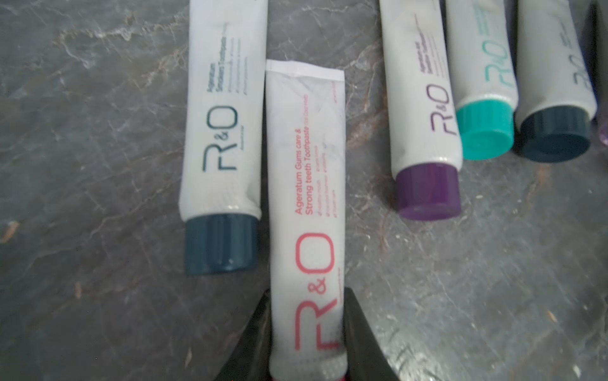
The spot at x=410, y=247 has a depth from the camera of 4.5 inches.
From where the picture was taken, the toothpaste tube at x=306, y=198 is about 3.4 inches away.
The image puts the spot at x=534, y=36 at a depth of 5.7 inches.
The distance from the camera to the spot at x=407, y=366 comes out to 3.9 inches.
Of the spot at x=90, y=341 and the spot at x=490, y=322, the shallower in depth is the spot at x=90, y=341.
